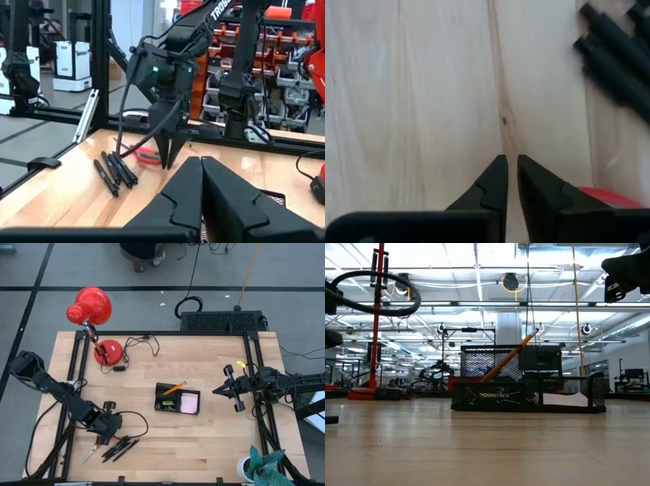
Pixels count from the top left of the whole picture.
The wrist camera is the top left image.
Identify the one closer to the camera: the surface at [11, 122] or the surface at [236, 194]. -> the surface at [236, 194]
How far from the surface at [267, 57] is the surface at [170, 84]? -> 193.9 centimetres
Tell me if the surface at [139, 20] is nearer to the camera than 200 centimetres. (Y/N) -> N
